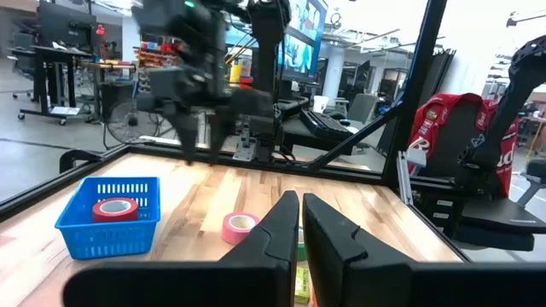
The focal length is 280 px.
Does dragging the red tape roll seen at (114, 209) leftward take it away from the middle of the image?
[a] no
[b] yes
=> b
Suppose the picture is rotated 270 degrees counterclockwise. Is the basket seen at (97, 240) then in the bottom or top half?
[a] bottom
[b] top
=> b
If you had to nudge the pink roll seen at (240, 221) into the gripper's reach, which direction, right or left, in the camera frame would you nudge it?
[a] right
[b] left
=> a
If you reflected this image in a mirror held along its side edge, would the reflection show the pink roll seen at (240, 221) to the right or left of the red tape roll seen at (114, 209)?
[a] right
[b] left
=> b
